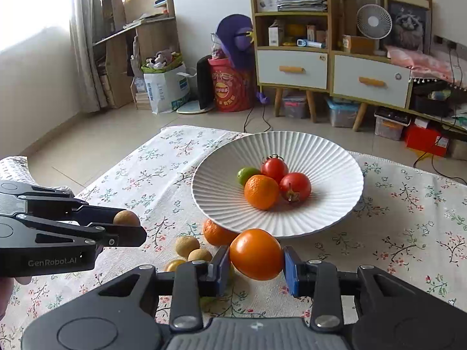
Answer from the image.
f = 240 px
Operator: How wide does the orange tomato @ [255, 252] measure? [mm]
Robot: 32 mm.
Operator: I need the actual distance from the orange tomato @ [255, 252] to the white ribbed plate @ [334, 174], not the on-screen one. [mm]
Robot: 210 mm.
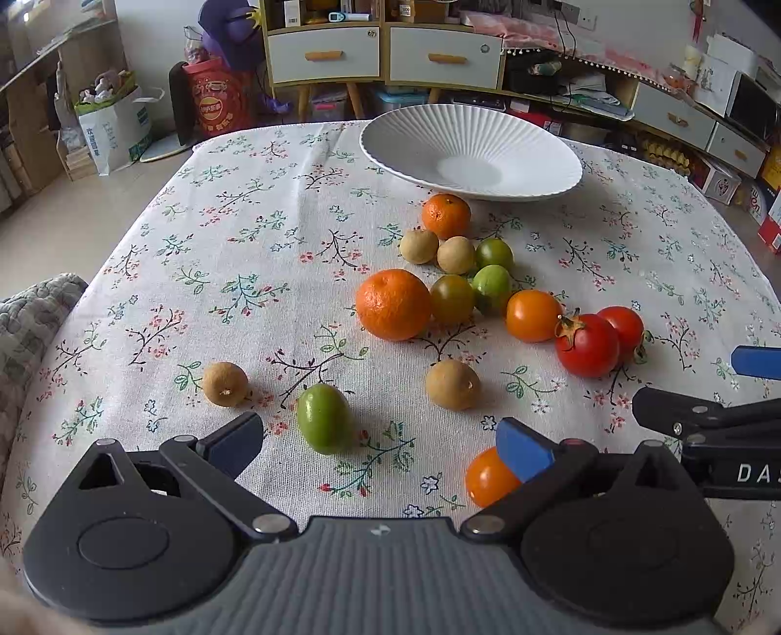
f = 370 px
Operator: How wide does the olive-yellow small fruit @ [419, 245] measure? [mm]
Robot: 27 mm.
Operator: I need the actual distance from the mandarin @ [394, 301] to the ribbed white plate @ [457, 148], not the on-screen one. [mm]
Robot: 247 mm.
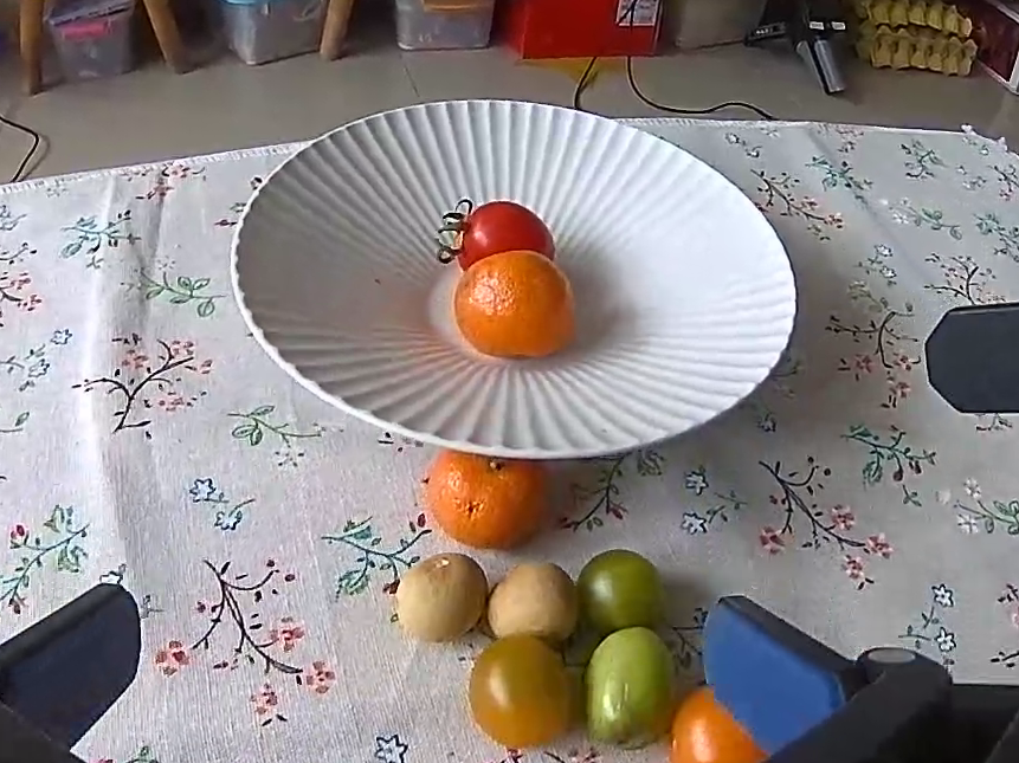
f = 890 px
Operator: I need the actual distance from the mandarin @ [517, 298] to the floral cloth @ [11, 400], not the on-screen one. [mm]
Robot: 195 mm.
